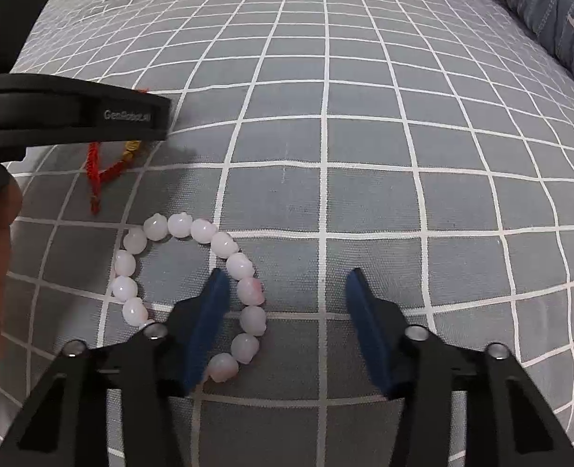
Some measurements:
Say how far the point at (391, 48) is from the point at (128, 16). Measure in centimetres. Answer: 33.4 cm
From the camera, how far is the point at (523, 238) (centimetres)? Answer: 12.1 cm
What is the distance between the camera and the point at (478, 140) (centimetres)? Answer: 15.0 cm
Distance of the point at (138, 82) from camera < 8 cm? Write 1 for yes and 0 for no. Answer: 0
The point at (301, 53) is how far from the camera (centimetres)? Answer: 19.1 cm
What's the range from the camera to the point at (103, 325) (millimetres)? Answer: 107 mm
